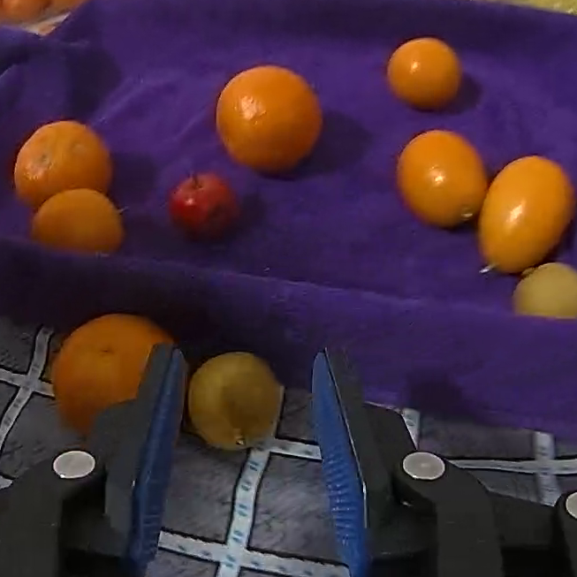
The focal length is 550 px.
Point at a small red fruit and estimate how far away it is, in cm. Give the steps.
Location: (201, 206)
Edge pixels: (182, 228), (226, 182)
Size in the image = √((226 − 182)² + (228 − 182)²) = 64 px
Actual size ≈ 2.4 cm
Depth = focal length × actual size / size in the image = 550 × 2.4 / 64 = 20.6 cm
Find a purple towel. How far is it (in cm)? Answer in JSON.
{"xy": [326, 257], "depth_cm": 19.4}
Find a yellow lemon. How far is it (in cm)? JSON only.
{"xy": [233, 397], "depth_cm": 14.3}
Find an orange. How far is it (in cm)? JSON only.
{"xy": [108, 368], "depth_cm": 14.5}
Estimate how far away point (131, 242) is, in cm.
21.0
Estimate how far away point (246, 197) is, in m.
0.22
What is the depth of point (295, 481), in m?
0.14
